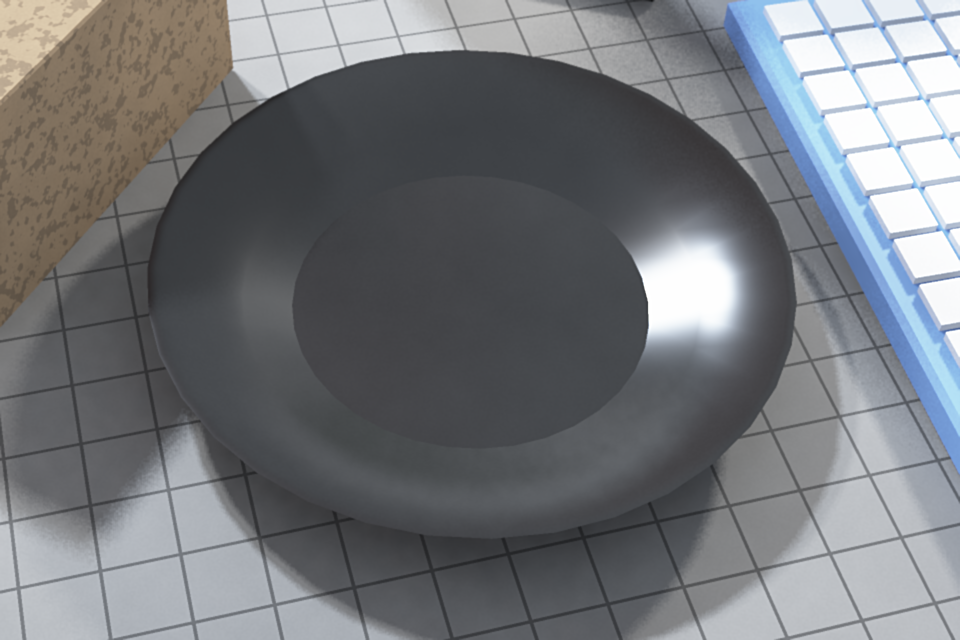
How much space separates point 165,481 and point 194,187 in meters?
0.097

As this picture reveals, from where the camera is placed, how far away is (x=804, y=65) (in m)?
0.562

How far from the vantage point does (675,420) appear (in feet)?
1.535

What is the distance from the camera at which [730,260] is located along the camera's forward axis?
0.506 meters

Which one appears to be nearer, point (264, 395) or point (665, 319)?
point (264, 395)

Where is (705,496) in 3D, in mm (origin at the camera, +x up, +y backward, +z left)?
(-50, -468, -64)

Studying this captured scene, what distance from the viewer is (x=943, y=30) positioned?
0.577 meters

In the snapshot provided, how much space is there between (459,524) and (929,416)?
0.149 m

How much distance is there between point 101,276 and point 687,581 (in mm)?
202

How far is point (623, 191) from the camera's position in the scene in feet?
1.745

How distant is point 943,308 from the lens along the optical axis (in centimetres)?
49.4

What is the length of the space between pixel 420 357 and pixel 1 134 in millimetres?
135

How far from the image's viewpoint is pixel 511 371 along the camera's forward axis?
0.489 m

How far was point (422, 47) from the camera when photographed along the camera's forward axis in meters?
0.586

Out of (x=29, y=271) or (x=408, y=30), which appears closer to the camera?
(x=29, y=271)

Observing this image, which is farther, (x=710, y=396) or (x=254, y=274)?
(x=254, y=274)

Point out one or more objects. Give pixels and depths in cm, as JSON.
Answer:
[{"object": "plate", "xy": [471, 294], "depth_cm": 50.8}]

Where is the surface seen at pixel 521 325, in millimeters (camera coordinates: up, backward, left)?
(-2, -501, -13)
